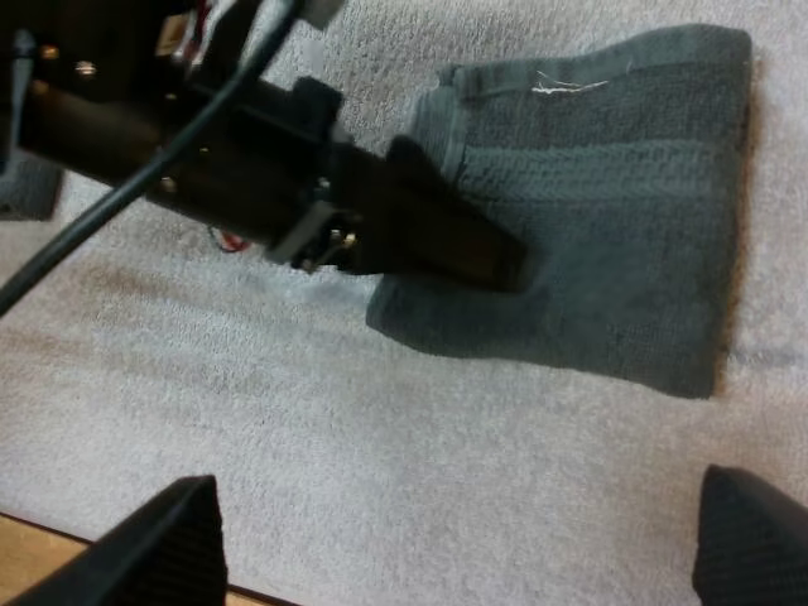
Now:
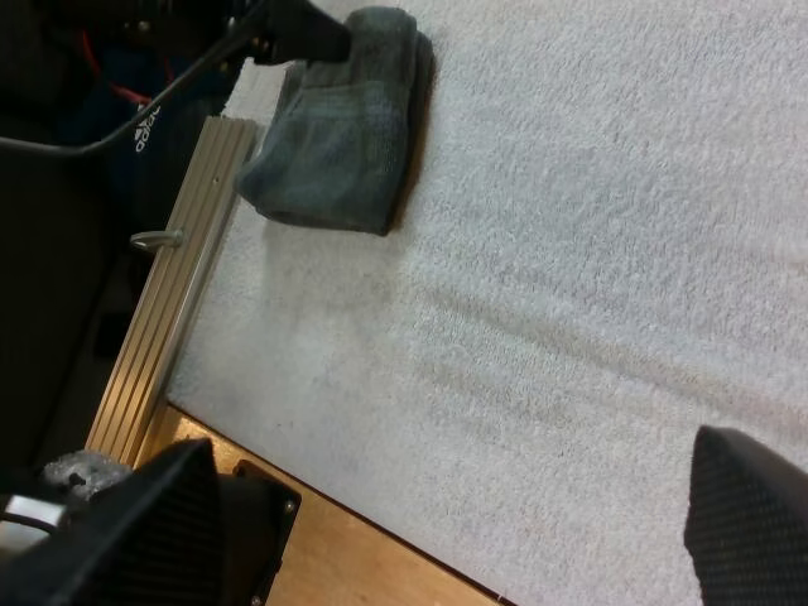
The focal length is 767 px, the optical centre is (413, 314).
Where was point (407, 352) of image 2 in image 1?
[92, 346]
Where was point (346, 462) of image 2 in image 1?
[37, 477]
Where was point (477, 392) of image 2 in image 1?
[172, 375]
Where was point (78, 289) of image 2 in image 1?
out of view
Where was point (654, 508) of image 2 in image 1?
[352, 458]
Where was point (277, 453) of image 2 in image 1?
out of view
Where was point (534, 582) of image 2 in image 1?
[248, 558]
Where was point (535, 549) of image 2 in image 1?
[247, 525]
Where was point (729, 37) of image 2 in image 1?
out of view
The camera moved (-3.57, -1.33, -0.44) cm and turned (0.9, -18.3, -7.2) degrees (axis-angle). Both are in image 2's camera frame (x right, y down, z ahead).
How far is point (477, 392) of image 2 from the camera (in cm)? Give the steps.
In image 1: (172, 375)
Lens distortion: small
Without the rotation = (172, 375) rotated by (-0.9, 18.3, 7.2) degrees = (418, 370)
Parallax in x = 418 - 477 = -59 px
Pixels from centre = 418 - 413 = 5 px
Depth = (focal length * move right - pixels from centre * move ahead) / parallax = (767 * (-3.57) - 5 * (-0.44)) / (-59) = (-2738.19 - (-2.2)) / (-59) = -2735.99 / (-59) = 46.4 cm
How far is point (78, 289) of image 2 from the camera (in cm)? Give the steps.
In image 1: out of view, so can't triangulate
Estimated depth ~ 140.7 cm
